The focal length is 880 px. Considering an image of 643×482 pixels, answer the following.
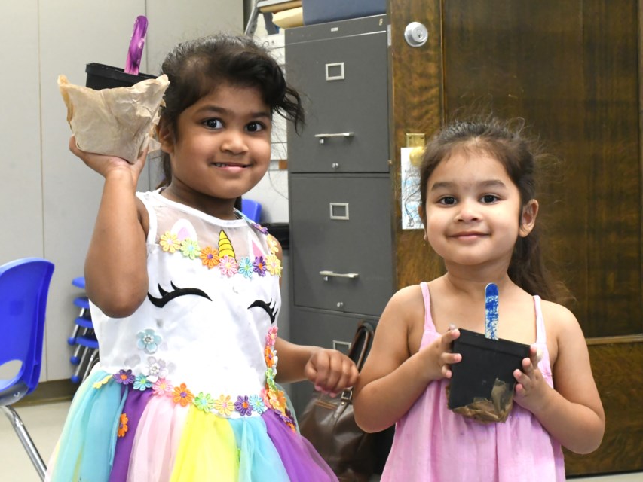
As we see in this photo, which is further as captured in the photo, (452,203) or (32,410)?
(32,410)

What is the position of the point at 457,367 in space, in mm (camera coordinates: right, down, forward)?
(176, 165, 1140)

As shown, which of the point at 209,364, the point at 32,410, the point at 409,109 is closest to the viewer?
the point at 209,364

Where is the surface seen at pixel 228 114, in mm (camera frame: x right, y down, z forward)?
(-131, -179, 1246)

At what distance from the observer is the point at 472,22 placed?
254cm

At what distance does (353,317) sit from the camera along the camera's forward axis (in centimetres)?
310

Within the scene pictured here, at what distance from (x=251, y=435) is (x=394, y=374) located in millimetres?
220

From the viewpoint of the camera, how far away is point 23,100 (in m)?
3.87

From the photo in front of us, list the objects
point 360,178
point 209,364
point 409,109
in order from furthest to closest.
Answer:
point 360,178, point 409,109, point 209,364

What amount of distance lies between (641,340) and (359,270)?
0.95 meters

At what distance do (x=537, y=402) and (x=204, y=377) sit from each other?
0.45 metres

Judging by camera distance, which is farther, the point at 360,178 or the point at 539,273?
the point at 360,178

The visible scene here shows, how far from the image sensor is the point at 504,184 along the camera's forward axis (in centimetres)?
128

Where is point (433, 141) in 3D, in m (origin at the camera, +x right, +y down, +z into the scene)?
(0.18, -0.16, 1.38)

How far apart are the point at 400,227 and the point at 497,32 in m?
0.66

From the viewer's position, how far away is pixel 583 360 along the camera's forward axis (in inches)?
50.0

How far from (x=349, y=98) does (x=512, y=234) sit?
5.90 ft

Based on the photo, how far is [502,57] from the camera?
102 inches

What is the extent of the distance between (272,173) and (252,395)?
2.83 metres

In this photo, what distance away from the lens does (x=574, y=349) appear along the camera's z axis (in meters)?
1.27

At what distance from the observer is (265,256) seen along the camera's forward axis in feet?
4.35

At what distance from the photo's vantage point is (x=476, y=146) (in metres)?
1.31
